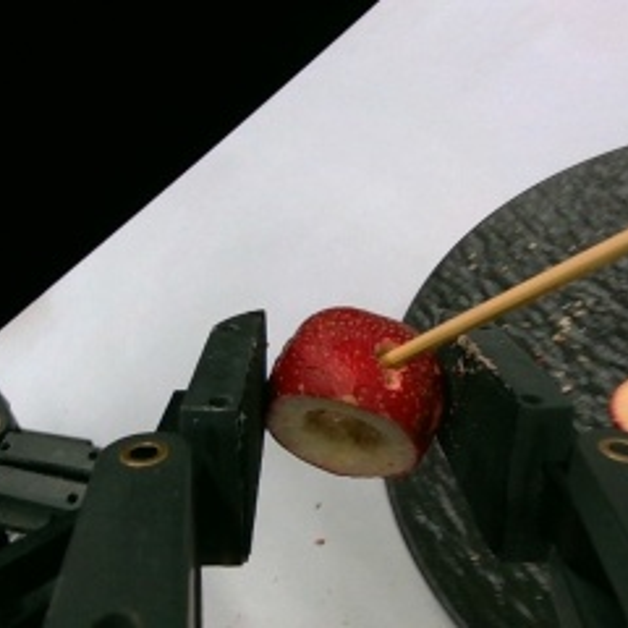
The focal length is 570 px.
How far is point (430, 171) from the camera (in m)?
0.32
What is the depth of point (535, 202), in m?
0.23
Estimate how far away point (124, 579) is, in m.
0.05
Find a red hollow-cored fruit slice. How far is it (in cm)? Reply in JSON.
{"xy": [354, 391], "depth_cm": 8.1}
